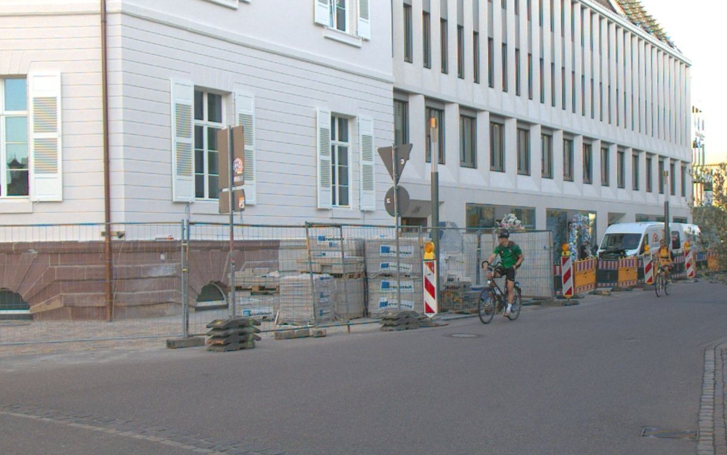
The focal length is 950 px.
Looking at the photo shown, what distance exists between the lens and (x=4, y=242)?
21.5m

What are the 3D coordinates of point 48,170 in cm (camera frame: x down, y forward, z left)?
(-119, 2140, 699)

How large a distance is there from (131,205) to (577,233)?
2884 cm

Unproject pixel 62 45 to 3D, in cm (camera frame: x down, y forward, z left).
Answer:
(-385, 2147, 669)

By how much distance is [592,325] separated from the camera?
18.3m

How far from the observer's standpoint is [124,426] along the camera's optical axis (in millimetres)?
8427

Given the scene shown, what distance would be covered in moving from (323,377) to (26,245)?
12222 millimetres

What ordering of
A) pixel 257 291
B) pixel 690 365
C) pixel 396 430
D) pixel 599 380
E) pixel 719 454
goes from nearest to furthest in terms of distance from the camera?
pixel 719 454, pixel 396 430, pixel 599 380, pixel 690 365, pixel 257 291

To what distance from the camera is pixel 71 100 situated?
21.4 meters

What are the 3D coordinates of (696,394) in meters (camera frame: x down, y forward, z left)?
(1.78, 10.47, -3.73)

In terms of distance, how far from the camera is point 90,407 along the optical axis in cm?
951

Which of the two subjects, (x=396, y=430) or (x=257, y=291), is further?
(x=257, y=291)

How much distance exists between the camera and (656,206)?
56.4m

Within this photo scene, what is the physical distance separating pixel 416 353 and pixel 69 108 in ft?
37.0

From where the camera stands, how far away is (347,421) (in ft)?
29.1

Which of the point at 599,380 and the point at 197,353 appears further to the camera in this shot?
the point at 197,353

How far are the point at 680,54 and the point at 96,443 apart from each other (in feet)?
194

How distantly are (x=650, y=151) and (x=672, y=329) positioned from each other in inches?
1601

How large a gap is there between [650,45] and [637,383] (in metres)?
48.3

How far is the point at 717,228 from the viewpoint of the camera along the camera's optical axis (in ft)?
20.7

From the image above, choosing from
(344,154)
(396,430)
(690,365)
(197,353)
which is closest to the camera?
(396,430)

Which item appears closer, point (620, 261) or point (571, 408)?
point (571, 408)

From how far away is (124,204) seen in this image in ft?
69.8
